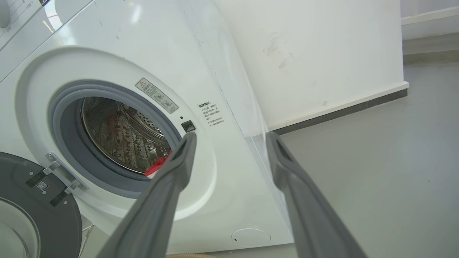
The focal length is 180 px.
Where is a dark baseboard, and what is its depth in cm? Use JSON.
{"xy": [394, 96], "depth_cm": 83.9}
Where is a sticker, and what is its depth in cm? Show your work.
Location: (144, 84)
Edges: (139, 81), (175, 110)
Apparent size = √((175 − 139)² + (110 − 81)²) = 46 px
Real size ≈ 8.2 cm
Depth = focal length × real size / apparent size = 180 × 8.2 / 46 = 32.1 cm
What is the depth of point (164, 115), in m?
0.357
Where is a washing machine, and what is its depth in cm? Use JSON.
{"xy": [123, 76], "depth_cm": 32.0}
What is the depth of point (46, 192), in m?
0.431
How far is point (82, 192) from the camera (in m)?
0.518
